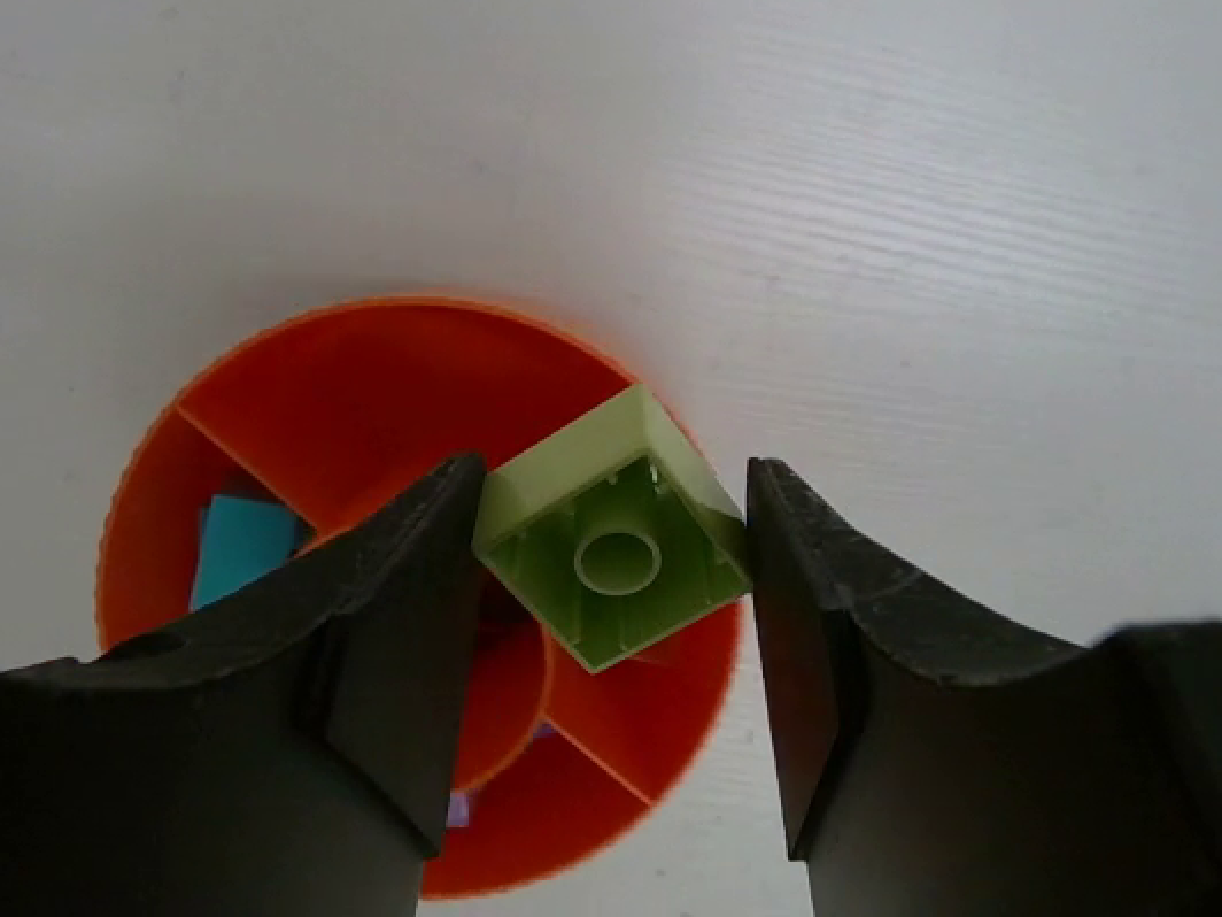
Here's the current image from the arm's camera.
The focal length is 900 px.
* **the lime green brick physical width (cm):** 3.5
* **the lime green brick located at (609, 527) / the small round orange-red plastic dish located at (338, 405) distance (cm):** 12.3
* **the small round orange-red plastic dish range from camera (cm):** 22.9
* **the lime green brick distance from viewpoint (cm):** 13.2
